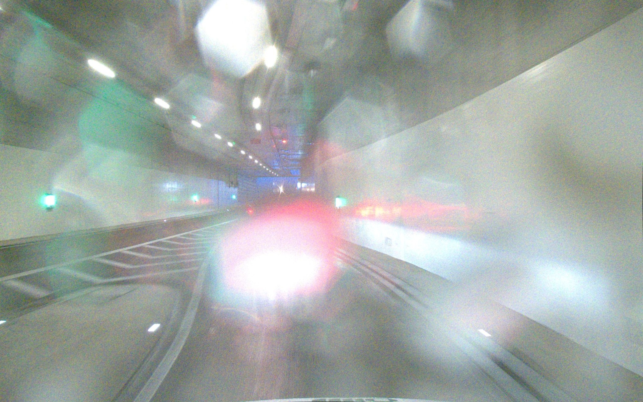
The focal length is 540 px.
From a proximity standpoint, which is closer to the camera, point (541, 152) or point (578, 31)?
point (578, 31)

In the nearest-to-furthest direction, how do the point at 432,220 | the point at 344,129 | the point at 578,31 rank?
the point at 578,31
the point at 432,220
the point at 344,129

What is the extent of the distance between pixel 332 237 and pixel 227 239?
4103 millimetres

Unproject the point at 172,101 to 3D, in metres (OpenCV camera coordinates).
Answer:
(-5.88, -3.50, 20.64)

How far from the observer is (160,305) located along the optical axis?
302 inches

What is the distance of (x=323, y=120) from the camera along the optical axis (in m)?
25.6

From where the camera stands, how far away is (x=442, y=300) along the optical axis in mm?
8188

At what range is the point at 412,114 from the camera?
12.4m

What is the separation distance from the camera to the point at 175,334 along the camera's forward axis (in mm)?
6337

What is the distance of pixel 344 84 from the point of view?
18067mm

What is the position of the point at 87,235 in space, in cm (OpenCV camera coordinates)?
(-957, 142, 2164)

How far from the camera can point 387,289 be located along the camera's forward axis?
9.43 m

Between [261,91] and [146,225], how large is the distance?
1407 cm

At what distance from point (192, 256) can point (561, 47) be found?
10.9 metres

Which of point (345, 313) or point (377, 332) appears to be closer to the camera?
point (377, 332)

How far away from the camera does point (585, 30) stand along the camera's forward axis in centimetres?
555

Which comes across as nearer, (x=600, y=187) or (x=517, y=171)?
(x=600, y=187)

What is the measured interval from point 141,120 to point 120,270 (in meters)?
15.4

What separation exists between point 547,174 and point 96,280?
26.2 feet

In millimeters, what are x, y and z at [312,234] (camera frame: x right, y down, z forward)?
(-603, 1532, 23593)

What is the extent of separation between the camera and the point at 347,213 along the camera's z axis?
19.4m

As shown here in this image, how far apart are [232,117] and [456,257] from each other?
56.1 feet

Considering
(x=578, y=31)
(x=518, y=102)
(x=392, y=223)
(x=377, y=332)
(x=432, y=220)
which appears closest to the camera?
(x=578, y=31)
